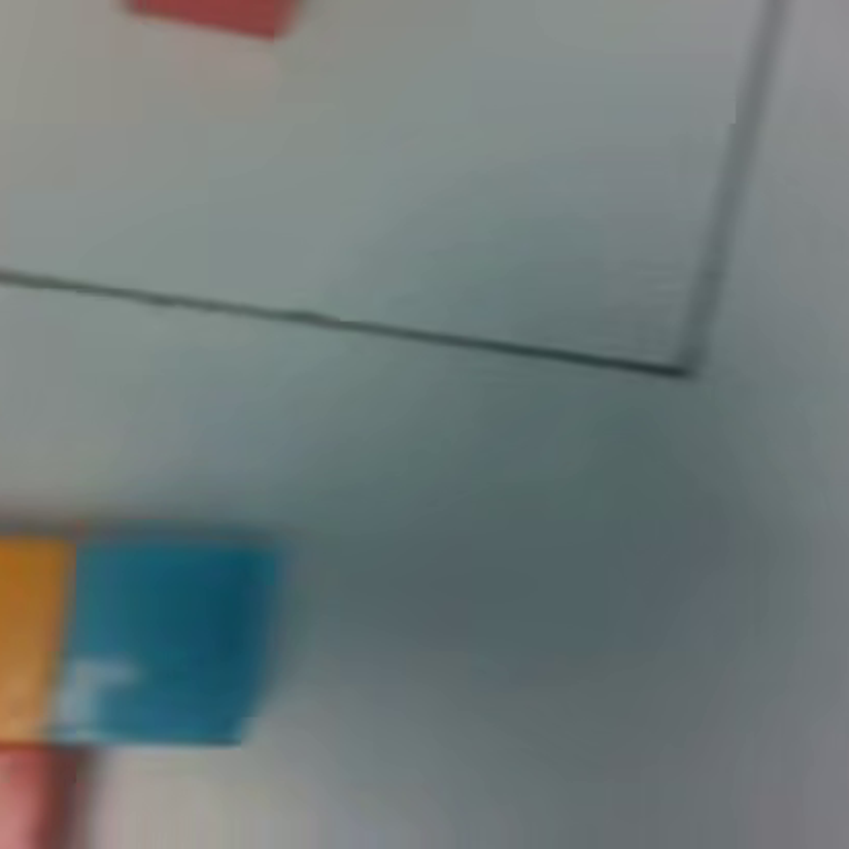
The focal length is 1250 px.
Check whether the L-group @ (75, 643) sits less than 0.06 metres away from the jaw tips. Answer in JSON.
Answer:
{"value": false}
